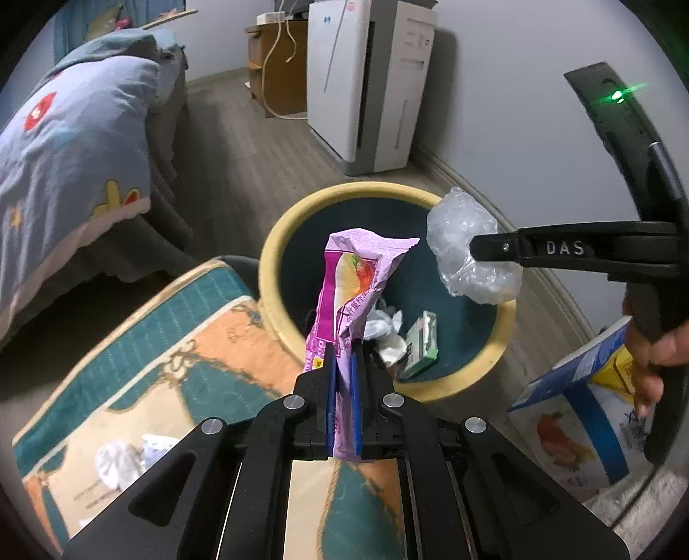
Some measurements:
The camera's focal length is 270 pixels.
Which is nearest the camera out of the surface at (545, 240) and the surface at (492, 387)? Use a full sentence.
In the comparison between the surface at (545, 240) and the surface at (492, 387), the closer to the camera is the surface at (545, 240).

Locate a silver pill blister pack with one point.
No silver pill blister pack in view, so I can't say.

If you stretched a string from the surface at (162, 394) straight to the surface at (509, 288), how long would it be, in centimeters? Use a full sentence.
Going straight from the surface at (162, 394) to the surface at (509, 288) covers 30.1 cm.

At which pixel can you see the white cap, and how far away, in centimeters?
I can't find the white cap in this picture.

